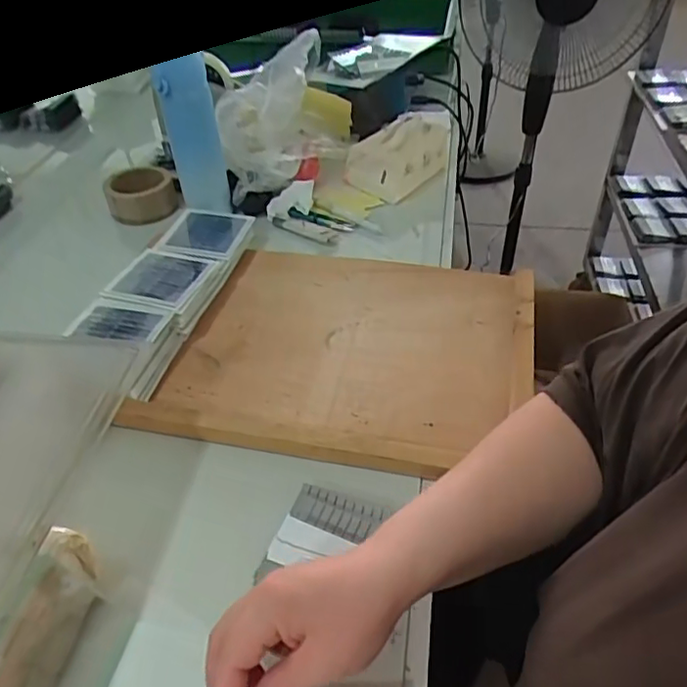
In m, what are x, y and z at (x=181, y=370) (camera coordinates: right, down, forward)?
(-0.169, 0.028, 0.617)

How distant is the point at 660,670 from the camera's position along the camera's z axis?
0.234 metres

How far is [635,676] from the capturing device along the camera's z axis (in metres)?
0.243

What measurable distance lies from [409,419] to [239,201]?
1.635ft

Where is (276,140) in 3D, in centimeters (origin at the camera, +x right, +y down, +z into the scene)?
(-9.9, -29.9, 87.2)

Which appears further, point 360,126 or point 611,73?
point 611,73

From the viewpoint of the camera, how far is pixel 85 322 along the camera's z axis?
614 millimetres

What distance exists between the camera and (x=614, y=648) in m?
0.257

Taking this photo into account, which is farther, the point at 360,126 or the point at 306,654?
the point at 360,126

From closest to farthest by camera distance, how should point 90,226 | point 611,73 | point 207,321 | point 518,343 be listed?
point 518,343, point 207,321, point 90,226, point 611,73

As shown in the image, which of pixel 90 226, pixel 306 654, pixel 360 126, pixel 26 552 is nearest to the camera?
pixel 306 654

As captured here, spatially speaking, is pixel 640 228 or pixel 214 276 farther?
pixel 640 228

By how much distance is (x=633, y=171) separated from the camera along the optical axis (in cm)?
185.2

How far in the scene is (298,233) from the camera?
0.824m

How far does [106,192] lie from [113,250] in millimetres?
105

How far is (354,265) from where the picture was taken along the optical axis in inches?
29.38

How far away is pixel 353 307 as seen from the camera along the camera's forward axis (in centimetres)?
68.3

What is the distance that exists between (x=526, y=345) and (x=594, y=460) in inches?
9.73

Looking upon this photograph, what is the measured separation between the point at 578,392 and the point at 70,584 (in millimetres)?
366

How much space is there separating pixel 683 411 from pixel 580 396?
0.117 meters

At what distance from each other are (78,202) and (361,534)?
2.346 ft

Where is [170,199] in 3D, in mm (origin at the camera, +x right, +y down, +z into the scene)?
(-251, -210, 862)

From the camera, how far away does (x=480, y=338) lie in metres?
0.624
